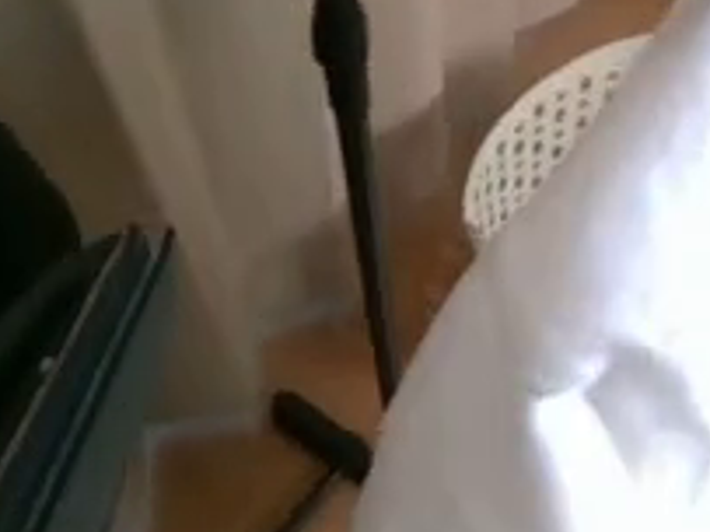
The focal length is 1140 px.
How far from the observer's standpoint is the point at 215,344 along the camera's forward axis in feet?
4.182

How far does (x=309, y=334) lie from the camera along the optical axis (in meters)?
1.491

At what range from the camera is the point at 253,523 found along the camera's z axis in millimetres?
1371

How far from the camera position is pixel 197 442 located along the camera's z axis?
56.72 inches

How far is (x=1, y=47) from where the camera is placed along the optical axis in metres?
0.849

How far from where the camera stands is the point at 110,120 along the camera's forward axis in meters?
0.970

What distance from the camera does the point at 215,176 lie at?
1116mm
